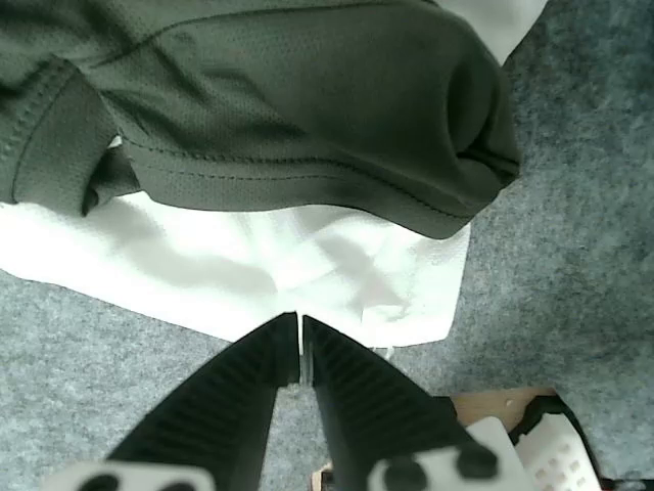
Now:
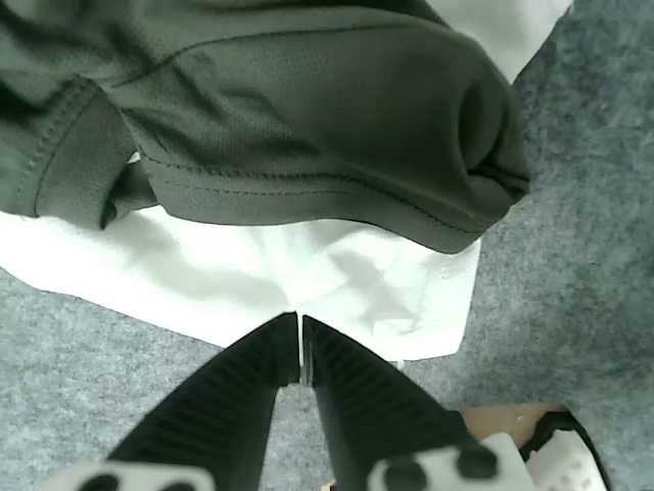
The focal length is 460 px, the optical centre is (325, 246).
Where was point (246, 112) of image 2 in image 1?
[231, 94]
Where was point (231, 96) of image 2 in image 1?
[214, 77]
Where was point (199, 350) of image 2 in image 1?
[188, 338]
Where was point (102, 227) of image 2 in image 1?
[84, 214]
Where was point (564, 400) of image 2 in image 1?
[553, 384]
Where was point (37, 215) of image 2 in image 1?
[15, 201]
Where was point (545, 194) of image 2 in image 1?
[535, 179]
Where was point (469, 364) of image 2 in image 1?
[459, 350]
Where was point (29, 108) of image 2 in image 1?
[4, 90]
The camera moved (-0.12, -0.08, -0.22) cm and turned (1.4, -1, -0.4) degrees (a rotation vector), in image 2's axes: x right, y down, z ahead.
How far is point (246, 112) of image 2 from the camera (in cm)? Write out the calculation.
Same point in image 1: (231, 94)
Lens distortion: small
Without the rotation = (231, 94) rotated by (-1.4, 1, 0.4) degrees = (241, 106)
Disparity in y = 106 - 112 = -6 px, too small to triangulate
Depth by eye: about 13.6 cm
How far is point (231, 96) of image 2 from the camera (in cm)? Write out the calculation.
Same point in image 1: (214, 77)
Lens distortion: small
Without the rotation = (214, 77) rotated by (-1.4, 1, 0.4) degrees = (225, 90)
Disparity in x = 225 - 231 = -6 px, too small to triangulate
Depth by eye: about 13.3 cm
